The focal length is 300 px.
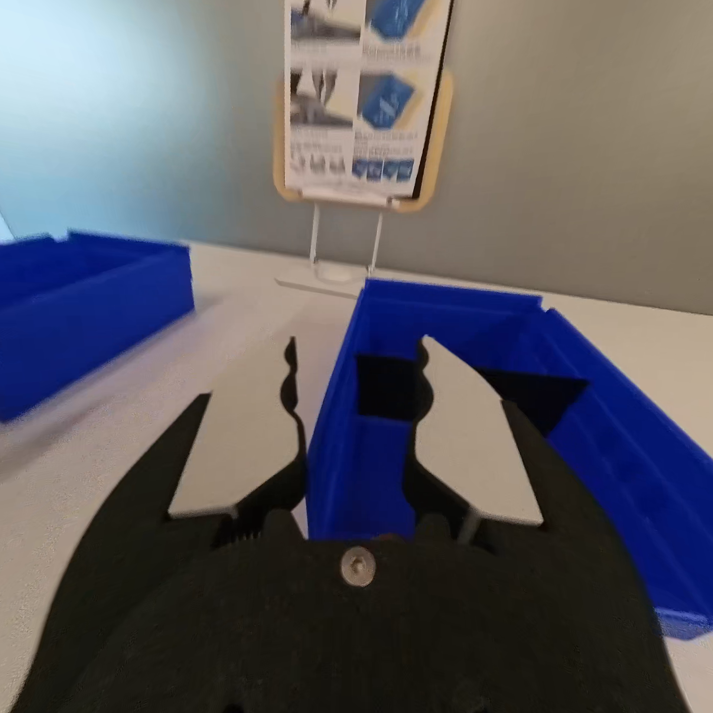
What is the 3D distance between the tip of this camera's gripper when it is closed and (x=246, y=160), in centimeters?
74.7

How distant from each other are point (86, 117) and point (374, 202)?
77.1cm

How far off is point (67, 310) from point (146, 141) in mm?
672

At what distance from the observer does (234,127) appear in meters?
0.660

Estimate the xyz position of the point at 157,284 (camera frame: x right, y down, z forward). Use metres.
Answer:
(-0.271, -0.098, 0.407)

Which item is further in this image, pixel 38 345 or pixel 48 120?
pixel 48 120

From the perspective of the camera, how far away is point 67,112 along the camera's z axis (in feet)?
2.421

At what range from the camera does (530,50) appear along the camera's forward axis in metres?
0.485

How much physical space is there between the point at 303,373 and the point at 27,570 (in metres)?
0.254

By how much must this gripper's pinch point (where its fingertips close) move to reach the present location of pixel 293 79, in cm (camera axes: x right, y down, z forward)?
(-11.4, -49.5, 40.3)

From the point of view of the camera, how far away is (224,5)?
0.556 metres

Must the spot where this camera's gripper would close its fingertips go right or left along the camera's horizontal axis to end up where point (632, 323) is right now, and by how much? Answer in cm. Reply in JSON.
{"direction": "right", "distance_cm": 50.9}

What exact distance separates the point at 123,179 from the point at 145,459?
41.14 inches

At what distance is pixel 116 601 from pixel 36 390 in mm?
365

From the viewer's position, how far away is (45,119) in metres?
0.760

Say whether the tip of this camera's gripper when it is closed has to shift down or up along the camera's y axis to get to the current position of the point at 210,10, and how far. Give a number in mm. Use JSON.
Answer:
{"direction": "up", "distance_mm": 644}

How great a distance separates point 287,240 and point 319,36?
37.3 cm

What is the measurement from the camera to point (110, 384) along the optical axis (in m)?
0.327

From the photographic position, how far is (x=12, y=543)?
196 mm

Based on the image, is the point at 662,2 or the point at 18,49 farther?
the point at 18,49

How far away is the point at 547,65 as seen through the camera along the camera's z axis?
19.25 inches

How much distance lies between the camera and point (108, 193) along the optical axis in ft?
2.704

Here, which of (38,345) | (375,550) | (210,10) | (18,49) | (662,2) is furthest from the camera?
(18,49)

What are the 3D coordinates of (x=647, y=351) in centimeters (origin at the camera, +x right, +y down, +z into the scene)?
(45.3, -0.8, 46.5)

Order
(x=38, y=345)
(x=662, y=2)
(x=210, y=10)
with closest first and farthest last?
1. (x=38, y=345)
2. (x=662, y=2)
3. (x=210, y=10)

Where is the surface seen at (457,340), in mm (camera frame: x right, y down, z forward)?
(131, -20, 387)

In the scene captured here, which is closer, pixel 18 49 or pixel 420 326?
pixel 420 326
